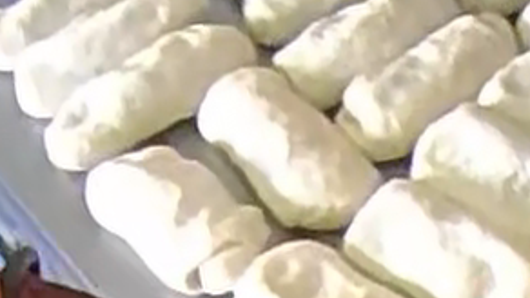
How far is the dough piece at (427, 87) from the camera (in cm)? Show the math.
Endpoints: (354, 141), (501, 16)
Actual size ≈ 9.9 cm
Size in pixels = √((501 - 354)² + (141 - 16)²) = 193 px
Focal length ≈ 1400 px
Distance from the camera = focal length × actual size / size in pixels = 1400 × 9.9 / 193 = 71.8 cm
